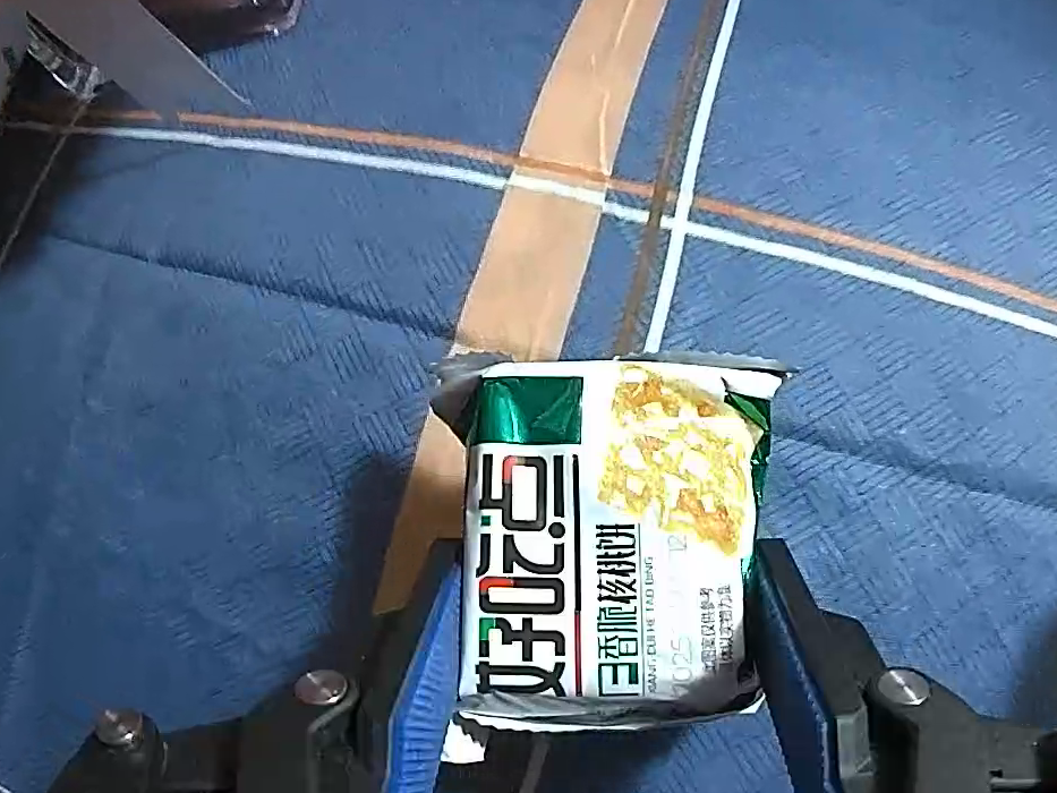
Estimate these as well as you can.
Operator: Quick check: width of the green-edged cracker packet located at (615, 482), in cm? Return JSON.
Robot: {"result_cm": 4.0}
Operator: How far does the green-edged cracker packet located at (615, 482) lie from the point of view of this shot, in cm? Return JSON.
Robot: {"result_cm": 9.6}
